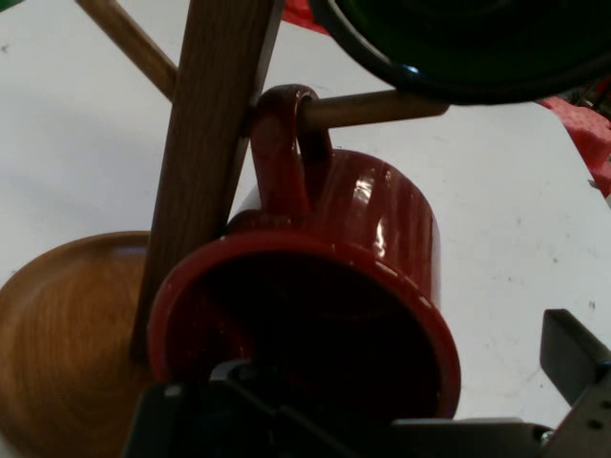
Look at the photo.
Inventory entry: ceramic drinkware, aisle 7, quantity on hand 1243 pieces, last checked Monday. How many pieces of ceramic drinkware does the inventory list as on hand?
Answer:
1243 pieces
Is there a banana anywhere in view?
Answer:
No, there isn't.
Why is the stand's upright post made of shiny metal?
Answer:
The post isn't metal; it's made of brown wood.
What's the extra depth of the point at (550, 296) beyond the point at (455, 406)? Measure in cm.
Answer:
about 23.8 centimetres
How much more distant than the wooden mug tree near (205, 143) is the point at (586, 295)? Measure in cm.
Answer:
about 23.8 centimetres
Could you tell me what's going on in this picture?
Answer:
A shiny red mug hangs by its handle from a peg on a wooden stand over a white surface, with part of a dark green item above it and dark gripper parts at the bottom edge.
